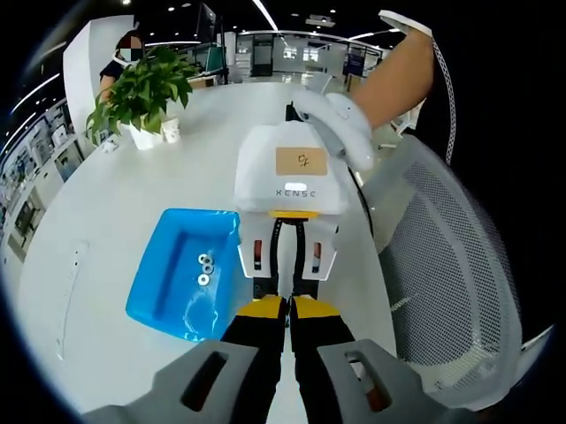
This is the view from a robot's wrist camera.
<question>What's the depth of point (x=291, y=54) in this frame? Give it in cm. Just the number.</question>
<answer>417.0</answer>
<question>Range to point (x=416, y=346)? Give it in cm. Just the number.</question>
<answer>16.0</answer>
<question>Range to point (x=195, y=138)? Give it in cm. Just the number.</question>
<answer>50.9</answer>
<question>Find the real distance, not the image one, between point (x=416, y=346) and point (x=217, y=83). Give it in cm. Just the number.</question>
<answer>336.2</answer>
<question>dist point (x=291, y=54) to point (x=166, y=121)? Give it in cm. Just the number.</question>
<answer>591.8</answer>
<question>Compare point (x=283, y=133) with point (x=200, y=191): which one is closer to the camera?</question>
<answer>point (x=283, y=133)</answer>
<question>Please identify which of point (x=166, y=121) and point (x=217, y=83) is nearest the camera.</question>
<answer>point (x=166, y=121)</answer>
